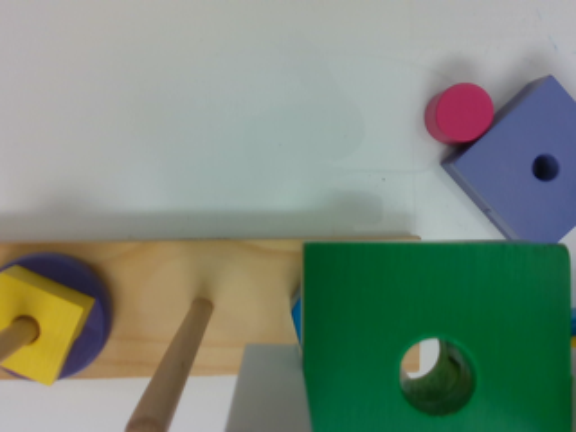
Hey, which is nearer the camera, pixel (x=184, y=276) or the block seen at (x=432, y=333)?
The block seen at (x=432, y=333) is closer.

